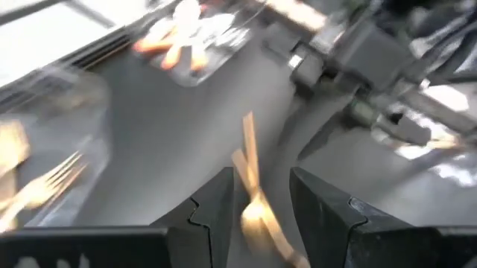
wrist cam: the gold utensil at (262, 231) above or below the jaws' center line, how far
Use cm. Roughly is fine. down 16cm
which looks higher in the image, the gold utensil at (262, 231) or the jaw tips the jaw tips
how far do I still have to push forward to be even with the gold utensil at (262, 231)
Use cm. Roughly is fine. 15cm
